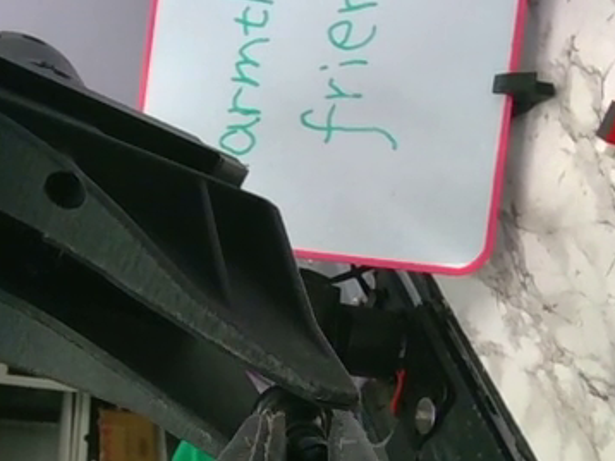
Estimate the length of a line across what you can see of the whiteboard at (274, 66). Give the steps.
Real span ≈ 28.8 cm
Edges: (147, 50), (503, 97)
Apparent span = √((503 - 147)² + (97 - 50)²) = 359 px
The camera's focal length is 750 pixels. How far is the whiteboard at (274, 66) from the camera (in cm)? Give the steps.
Depth = focal length × real span / apparent span = 750 × 28.8 / 359 = 60.2 cm
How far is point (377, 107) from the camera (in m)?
0.56
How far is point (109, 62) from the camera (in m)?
0.74
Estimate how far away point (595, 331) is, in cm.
45.0
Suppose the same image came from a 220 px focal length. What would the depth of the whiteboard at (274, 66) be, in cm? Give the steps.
Depth = focal length × real span / apparent span = 220 × 28.8 / 359 = 17.6 cm
